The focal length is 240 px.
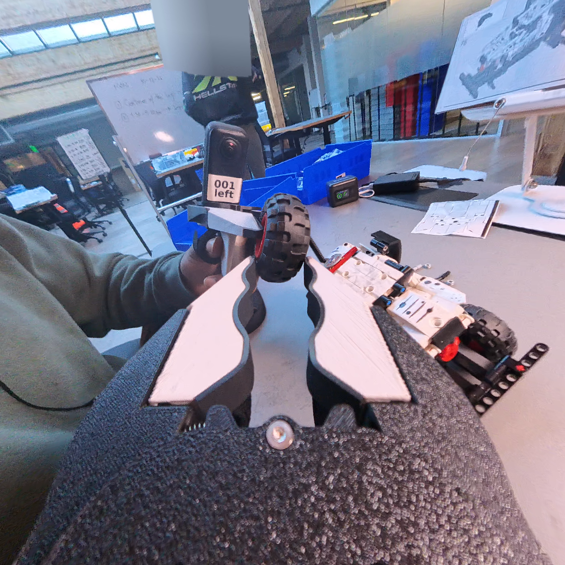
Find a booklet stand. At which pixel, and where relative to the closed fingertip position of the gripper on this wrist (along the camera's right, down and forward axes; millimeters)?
(531, 141), offset (383, -202, 212)

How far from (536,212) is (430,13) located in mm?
4830

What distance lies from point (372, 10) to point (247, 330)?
20.186ft

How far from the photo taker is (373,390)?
6.5 cm

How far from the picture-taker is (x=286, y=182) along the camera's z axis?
0.585 metres

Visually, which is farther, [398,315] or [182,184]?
[182,184]

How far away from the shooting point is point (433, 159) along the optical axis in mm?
3050

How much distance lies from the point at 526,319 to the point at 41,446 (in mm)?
445

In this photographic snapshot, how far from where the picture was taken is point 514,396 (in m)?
0.191

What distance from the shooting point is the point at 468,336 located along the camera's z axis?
19.8 cm

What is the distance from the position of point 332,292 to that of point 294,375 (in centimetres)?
18.2

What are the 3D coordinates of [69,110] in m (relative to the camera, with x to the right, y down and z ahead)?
(-4.196, -3.391, 4.665)

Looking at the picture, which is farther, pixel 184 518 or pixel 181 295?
pixel 181 295

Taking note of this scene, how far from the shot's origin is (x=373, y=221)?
507 mm

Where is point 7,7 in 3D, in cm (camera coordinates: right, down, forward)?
(-359.8, -359.8, 310.1)

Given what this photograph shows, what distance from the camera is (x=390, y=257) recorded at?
0.224 meters

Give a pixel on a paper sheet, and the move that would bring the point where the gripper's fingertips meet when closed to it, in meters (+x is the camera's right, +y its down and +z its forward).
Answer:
(455, 217), offset (0.311, -0.103, 0.273)

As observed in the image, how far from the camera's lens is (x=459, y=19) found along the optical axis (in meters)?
3.006

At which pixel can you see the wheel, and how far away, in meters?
(287, 237), 0.131 meters

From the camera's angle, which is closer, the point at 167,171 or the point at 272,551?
the point at 272,551
